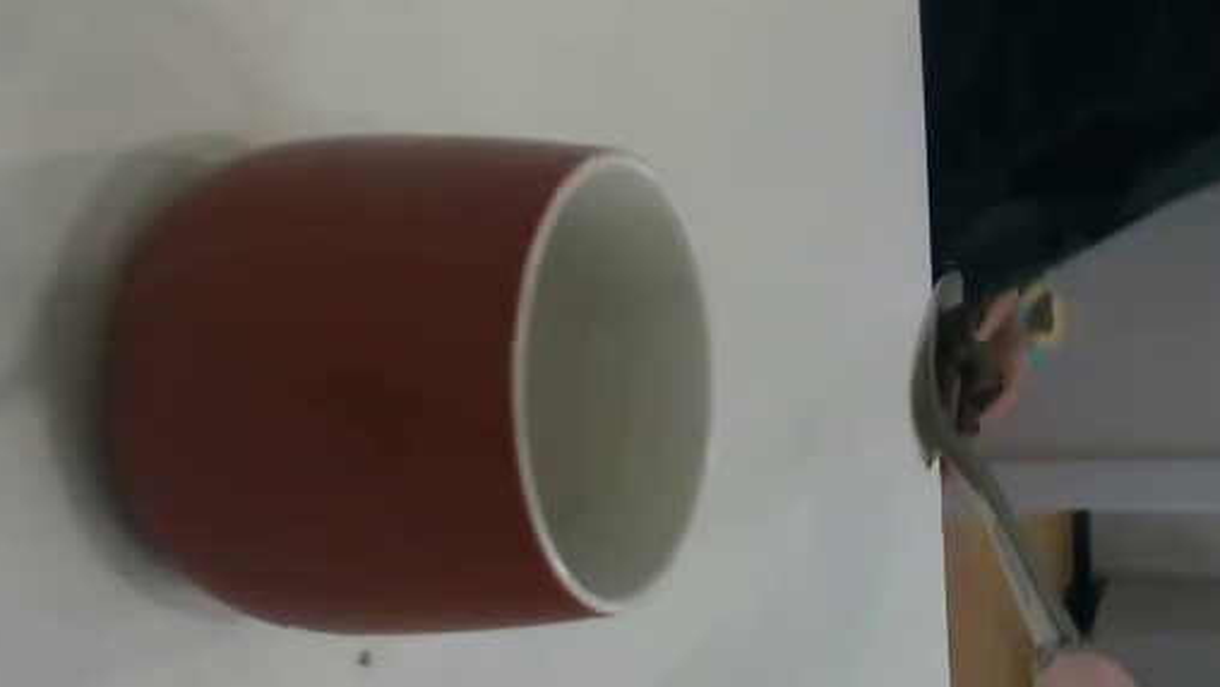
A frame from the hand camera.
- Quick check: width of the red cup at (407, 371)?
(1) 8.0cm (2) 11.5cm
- 2
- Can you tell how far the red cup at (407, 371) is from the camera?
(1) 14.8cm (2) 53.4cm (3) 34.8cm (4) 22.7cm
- 4
